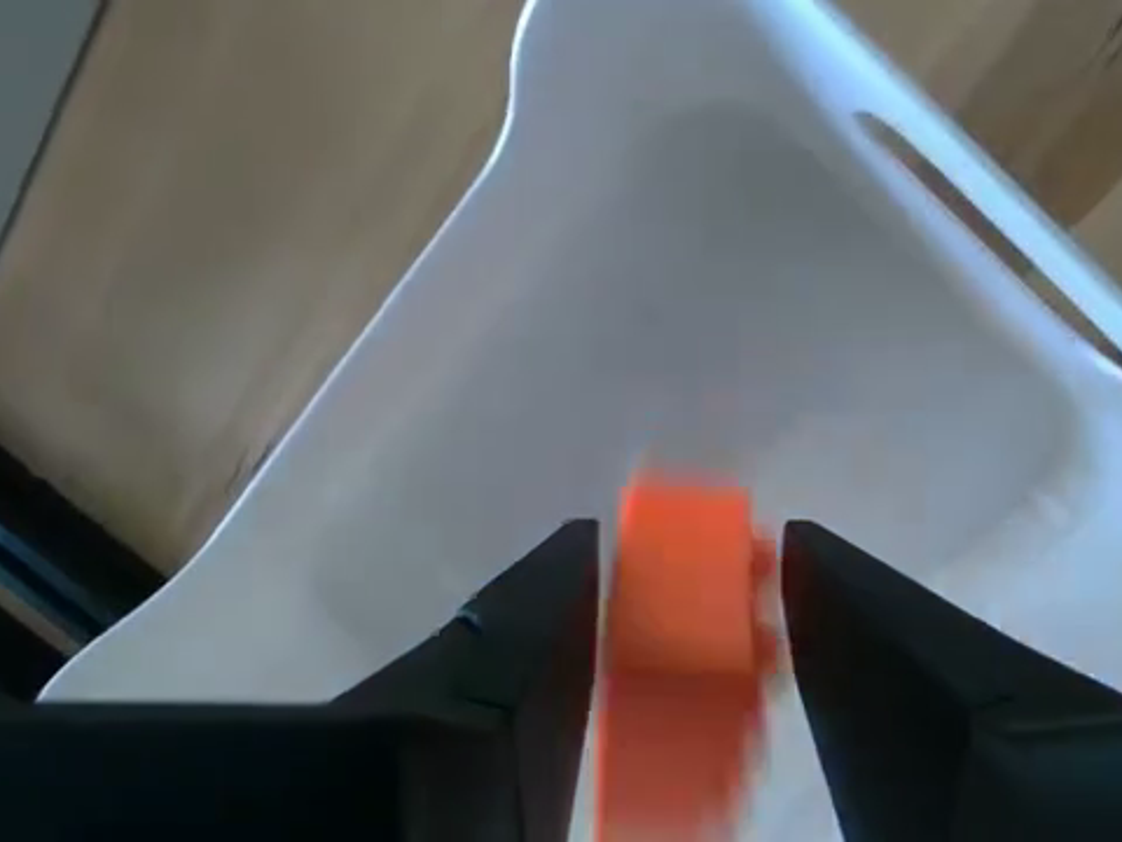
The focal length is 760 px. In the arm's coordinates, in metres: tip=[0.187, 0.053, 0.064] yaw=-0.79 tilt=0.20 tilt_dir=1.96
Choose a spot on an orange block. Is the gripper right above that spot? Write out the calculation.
Orange block: at (686, 562)
Where the gripper would land: (701, 560)
Gap right in the picture ≈ -0.001 m
Gap up in the picture ≈ 0.001 m
Picture right, in the arm's axes = (cos(yaw), sin(yaw)) = (cos(-0.79), sin(-0.79)) = (0.704, -0.710)
Picture up, in the arm's axes = (-sin(yaw), cos(yaw)) = (0.710, 0.704)
Move = gap right * picture right + gap up * picture up = -0.001 * (0.704, -0.710) + 0.001 * (0.710, 0.704) = (0.000, 0.001) m
Goal = tip + move = (0.187, 0.053) + (0.000, 0.001) = (0.187, 0.054) m
Distance to move = sqrt(0.000^2 + 0.001^2) = 0.001 m
Lined up (within 0.02 m)? 0.001 < 0.02, so yes
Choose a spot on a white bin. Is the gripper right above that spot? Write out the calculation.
White bin: at (931, 398)
Where the gripper would land: (701, 560)
Gap right in the picture ≈ 0.045 m
Gap up in the picture ≈ 0.007 m
Picture right, in the arm's axes = (cos(yaw), sin(yaw)) = (cos(-0.79), sin(-0.79)) = (0.704, -0.710)
Picture up, in the arm's axes = (-sin(yaw), cos(yaw)) = (0.710, 0.704)
Move = gap right * picture right + gap up * picture up = 0.045 * (0.704, -0.710) + 0.007 * (0.710, 0.704) = (0.037, -0.027) m
Goal = tip + move = (0.187, 0.053) + (0.037, -0.027) = (0.224, 0.026) m
Distance to move = sqrt(0.037^2 + (-0.027)^2) = 0.046 m
Lined up (within 0.02 m)? 0.046 >= 0.02, so no
